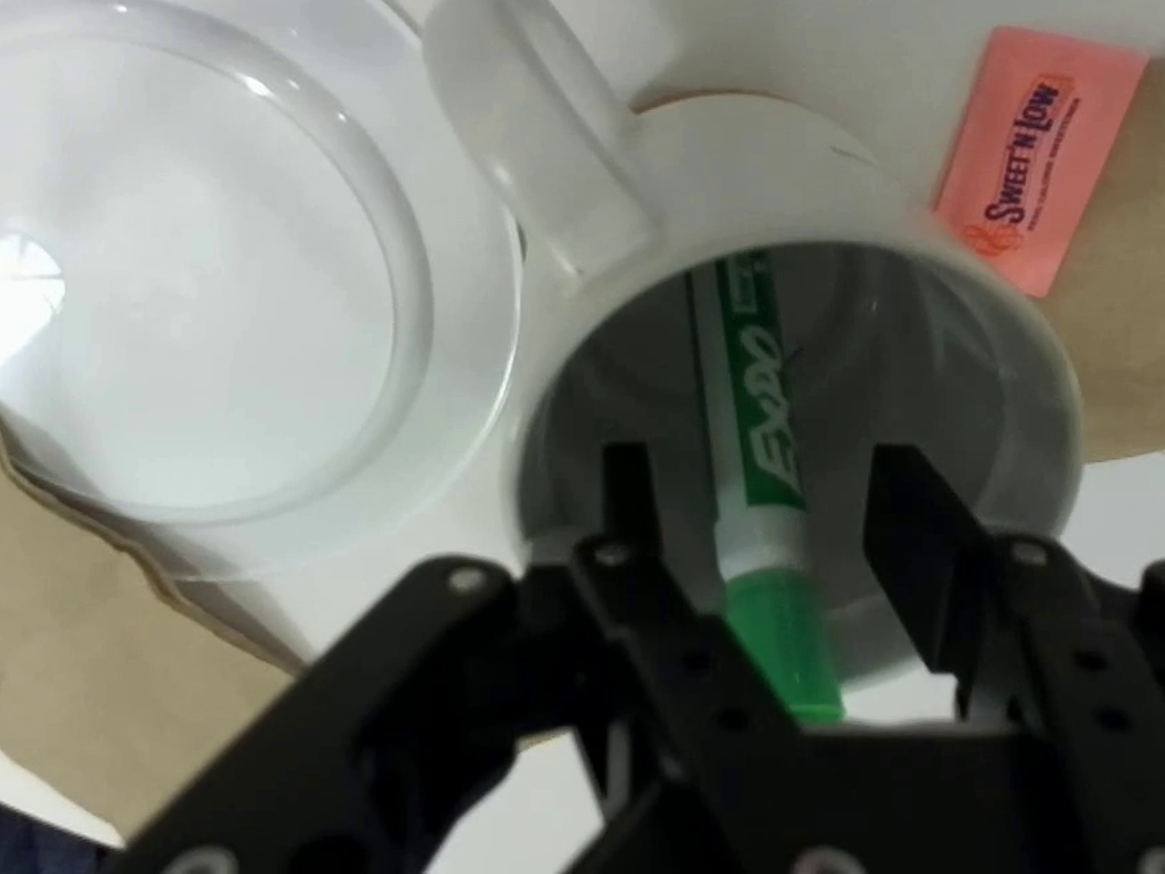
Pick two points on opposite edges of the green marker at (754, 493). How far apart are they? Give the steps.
Physical size ≈ 1.6 cm
Edges: (715, 500), (800, 486)
Size in pixels = √((800 − 715)² + (500 − 486)²) = 86 px
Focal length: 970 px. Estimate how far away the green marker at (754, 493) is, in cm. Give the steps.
Depth = focal length × physical size ÷ size in pixels = 970 × 1.6 ÷ 86 = 18.0 cm
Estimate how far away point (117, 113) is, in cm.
22.2
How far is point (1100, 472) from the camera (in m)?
0.281
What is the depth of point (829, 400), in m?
0.226
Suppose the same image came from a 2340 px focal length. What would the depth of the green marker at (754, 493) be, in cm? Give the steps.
Depth = focal length × physical size ÷ size in pixels = 2340 × 1.6 ÷ 86 = 43.5 cm
